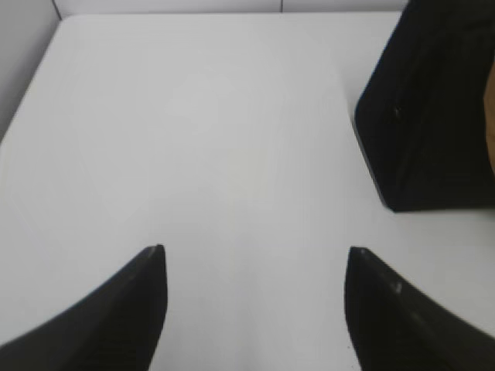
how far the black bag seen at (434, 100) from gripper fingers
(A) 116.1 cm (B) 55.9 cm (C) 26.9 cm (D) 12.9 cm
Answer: (C) 26.9 cm
